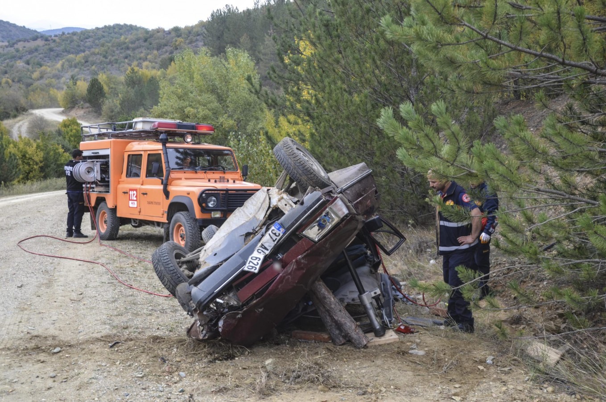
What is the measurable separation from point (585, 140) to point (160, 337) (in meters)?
3.97

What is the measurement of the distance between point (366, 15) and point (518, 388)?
677cm

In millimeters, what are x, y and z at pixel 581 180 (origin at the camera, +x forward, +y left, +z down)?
(4238, -2297, -171)

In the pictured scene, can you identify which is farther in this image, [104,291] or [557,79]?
[104,291]

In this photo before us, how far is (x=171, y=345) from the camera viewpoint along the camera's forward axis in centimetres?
470

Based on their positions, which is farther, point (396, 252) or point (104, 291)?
point (396, 252)

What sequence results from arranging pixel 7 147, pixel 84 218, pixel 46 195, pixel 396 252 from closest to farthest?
1. pixel 396 252
2. pixel 84 218
3. pixel 46 195
4. pixel 7 147

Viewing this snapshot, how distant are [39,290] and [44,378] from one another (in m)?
3.04

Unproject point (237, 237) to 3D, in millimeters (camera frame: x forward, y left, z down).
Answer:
(4730, 607, 338)

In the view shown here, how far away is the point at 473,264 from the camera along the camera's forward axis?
198 inches

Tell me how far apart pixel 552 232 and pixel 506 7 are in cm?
171

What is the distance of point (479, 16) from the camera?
3.54 m

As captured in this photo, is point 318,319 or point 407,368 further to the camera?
point 318,319

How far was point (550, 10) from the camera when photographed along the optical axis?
3289mm

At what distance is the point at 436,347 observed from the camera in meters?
4.51

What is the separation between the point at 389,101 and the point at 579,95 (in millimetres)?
4775

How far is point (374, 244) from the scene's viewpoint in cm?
531

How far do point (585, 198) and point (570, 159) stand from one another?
14.6 inches

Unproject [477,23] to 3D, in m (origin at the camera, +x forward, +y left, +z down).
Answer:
(3.54, -1.20, -1.22)

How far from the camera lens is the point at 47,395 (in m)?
3.60

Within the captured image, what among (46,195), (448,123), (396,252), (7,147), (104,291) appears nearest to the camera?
(448,123)

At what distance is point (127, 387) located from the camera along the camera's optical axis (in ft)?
12.3

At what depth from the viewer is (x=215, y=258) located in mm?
4613
